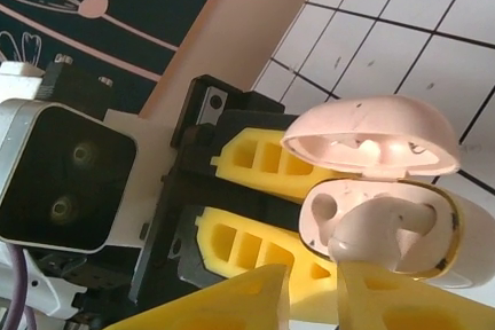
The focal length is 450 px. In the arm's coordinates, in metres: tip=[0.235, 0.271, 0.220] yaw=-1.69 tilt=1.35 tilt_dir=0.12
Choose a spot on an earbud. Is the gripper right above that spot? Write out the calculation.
Earbud: pixel (376, 234)
Spot straight below the gripper: below the picture
Offset right in the picture ≈ 0.009 m
Offset up in the picture ≈ 0.012 m
Picture right, in the arm's axes = (cos(yaw), sin(yaw)) = (cos(-1.69), sin(-1.69)) = (-0.119, -0.993)
Picture up, in the arm's axes = (-sin(yaw), cos(yaw)) = (0.993, -0.119)
Move = offset right × picture right + offset up × picture up = 0.009 × (-0.119, -0.993) + 0.012 × (0.993, -0.119) = (0.011, -0.010) m
New position = tip + move = (0.235, 0.271) + (0.011, -0.010) = (0.246, 0.261) m
Distance to move = √(0.011² + (-0.010)²) = 0.015 m
Lined up (within 0.02 m)? 0.015 < 0.02, so yes
